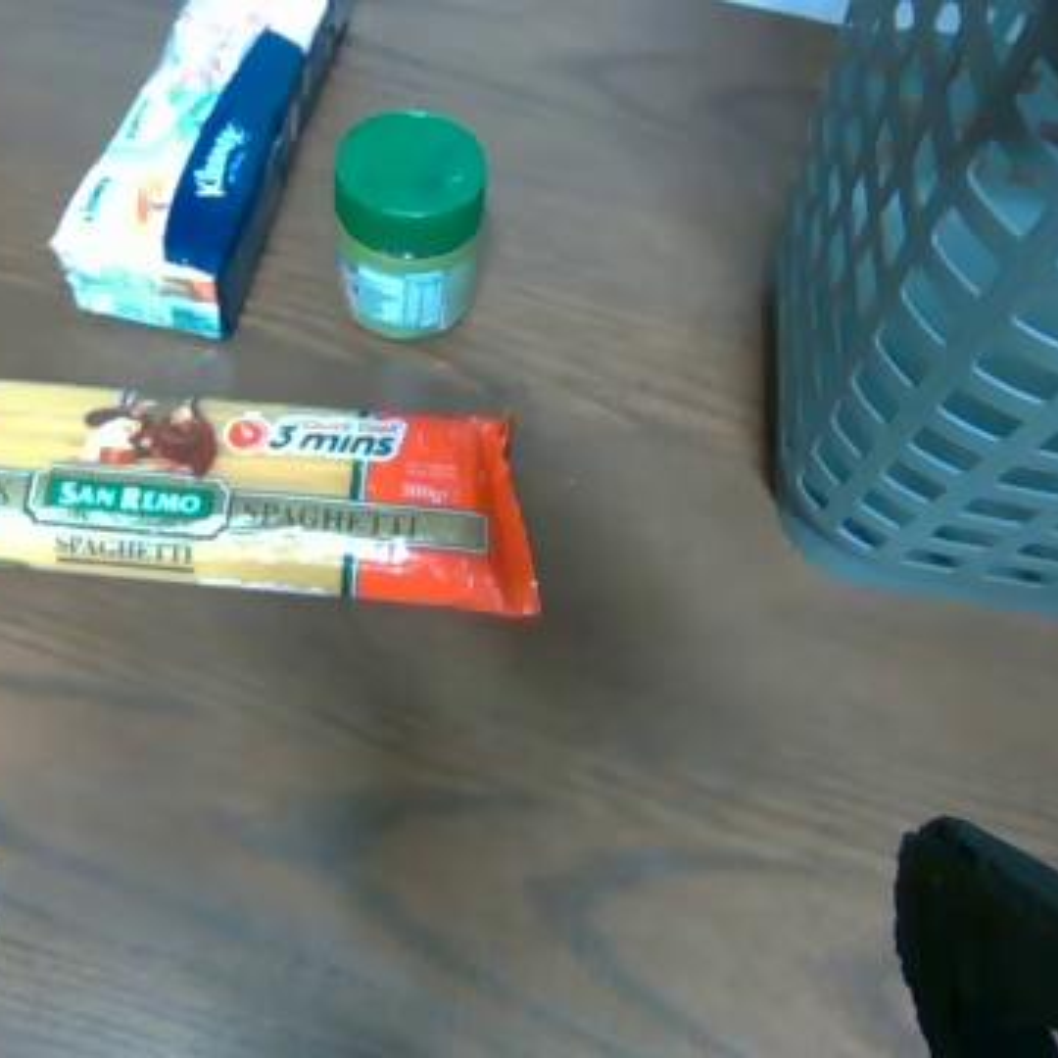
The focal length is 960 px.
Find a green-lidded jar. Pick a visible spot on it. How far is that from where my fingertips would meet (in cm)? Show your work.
Where the fingertips would meet: at (428, 866), depth ≈ 9.5 cm
Green-lidded jar: at (412, 163), depth ≈ 40.2 cm
Ahead = object depth − fingertip depth = 40.2 − 9.5 = 30.7 cm
Right of the fingertips ≈ -1.0 cm
Down from the fingertips ≈ -18.8 cm
Total distance = √(ahead² + right² + down²) = √(30.7² + (-1.0)² + (-18.8)²) = 36.0 cm
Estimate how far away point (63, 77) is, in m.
0.540
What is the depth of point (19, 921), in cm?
33.3
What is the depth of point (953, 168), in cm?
25.4
